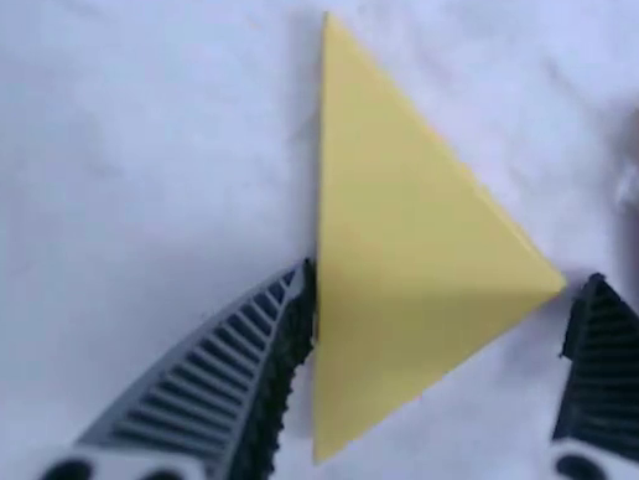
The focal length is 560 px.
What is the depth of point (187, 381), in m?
0.094
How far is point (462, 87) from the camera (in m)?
0.105
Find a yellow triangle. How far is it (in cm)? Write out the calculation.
Pixel: (430, 272)
Opposite edges: (318, 238), (530, 244)
Size in pixels = √((530 - 318)² + (244 - 238)²) = 212 px
True size ≈ 4.2 cm
Distance from the camera = focal length × true size / size in pixels = 560 × 4.2 / 212 = 11.1 cm
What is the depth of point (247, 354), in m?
0.099
